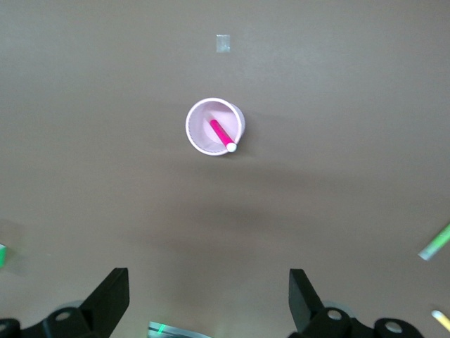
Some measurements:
<question>Does the cup at <200, 134> appear on the right-hand side relative to the gripper?
Options: No | Yes</question>
<answer>No</answer>
<question>my fingertips and the marker at <221, 134>: how far apart?
Options: 0.309 metres | 1.109 metres | 0.585 metres</question>
<answer>0.309 metres</answer>
<question>After going 0.2 metres forward, am I still short of the cup at <200, 134>?
Options: No | Yes</question>
<answer>Yes</answer>
